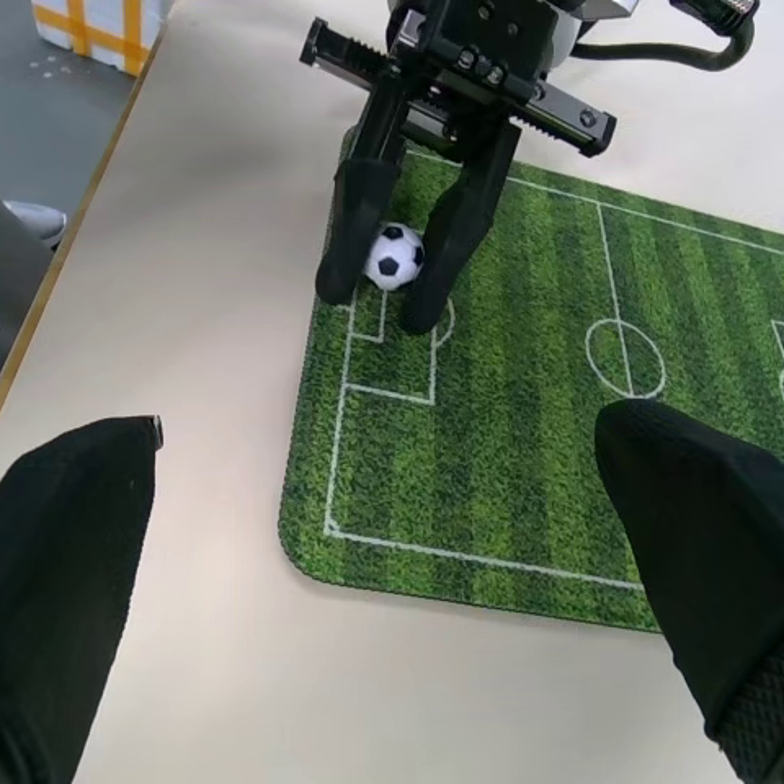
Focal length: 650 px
Operator: Give me the range from the camera to the soccer ball.
Options: 31.2 centimeters | 20.9 centimeters
Robot: 20.9 centimeters
Operator: the soccer ball how wide
Robot: 1.7 centimeters
